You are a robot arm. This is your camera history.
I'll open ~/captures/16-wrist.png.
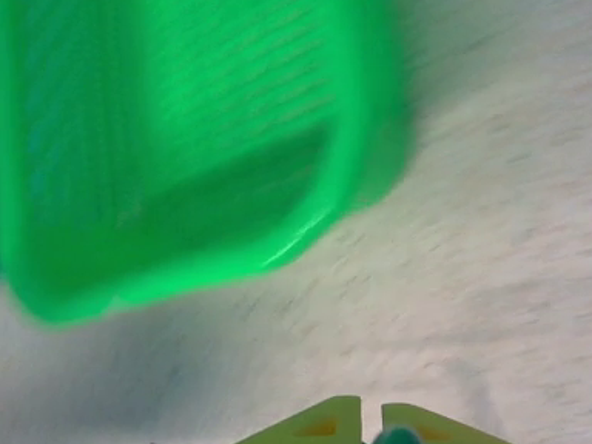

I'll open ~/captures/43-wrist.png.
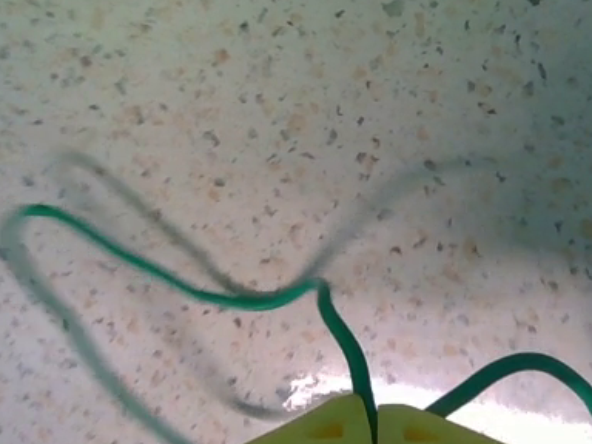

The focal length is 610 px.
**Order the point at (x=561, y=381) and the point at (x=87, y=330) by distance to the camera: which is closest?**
point at (x=561, y=381)

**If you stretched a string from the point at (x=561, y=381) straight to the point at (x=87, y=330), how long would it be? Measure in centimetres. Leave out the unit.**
12.8

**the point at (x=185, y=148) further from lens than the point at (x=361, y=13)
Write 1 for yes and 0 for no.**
1

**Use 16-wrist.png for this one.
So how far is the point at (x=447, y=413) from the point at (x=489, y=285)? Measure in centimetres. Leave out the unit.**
6.5

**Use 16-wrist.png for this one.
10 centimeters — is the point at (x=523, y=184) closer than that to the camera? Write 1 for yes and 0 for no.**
0

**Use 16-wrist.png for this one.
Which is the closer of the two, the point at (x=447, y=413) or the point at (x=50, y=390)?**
point at (x=447, y=413)

